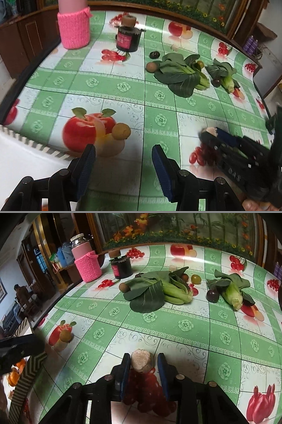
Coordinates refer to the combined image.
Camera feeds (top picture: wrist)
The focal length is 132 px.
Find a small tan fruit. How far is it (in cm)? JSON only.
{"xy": [121, 131], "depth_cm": 18.7}
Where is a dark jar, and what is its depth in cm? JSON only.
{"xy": [128, 37], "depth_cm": 26.5}
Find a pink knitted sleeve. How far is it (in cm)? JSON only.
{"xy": [74, 27], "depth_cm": 23.3}
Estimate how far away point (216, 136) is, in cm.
17.9
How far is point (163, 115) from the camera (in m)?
0.212
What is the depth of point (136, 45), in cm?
29.2
